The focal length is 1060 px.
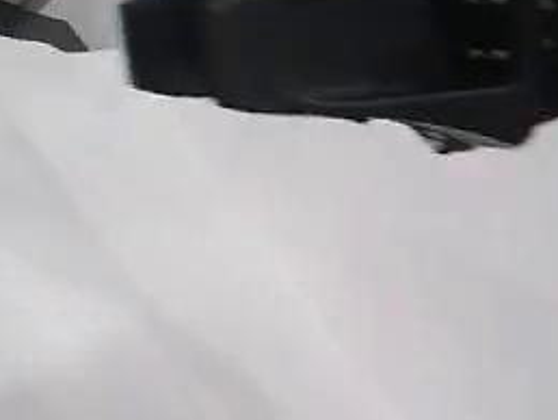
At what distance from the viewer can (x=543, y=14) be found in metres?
0.235

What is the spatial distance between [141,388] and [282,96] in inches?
11.89

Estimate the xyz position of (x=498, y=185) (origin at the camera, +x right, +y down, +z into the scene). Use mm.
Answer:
(154, -17, 758)

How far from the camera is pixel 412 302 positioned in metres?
0.780

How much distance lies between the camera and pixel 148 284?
600 mm

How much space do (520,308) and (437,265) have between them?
6.5cm

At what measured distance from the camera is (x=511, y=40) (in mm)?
235

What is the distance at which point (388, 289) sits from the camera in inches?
30.92

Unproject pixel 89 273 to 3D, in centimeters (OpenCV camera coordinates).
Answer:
(-9.8, 3.3, 54.7)

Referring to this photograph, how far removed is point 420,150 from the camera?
77.3 cm

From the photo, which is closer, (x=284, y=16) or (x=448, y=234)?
(x=284, y=16)

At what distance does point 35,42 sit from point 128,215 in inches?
7.64

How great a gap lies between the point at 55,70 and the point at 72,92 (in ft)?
0.063

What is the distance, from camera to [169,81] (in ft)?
0.811

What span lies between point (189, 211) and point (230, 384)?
0.177 m

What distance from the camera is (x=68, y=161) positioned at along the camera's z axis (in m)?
0.628

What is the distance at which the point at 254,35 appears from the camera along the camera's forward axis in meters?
0.235

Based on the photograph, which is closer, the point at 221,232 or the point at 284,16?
the point at 284,16

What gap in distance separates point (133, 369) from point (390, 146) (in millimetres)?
331

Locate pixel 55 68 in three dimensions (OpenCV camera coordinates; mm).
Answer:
(-151, -95, 720)
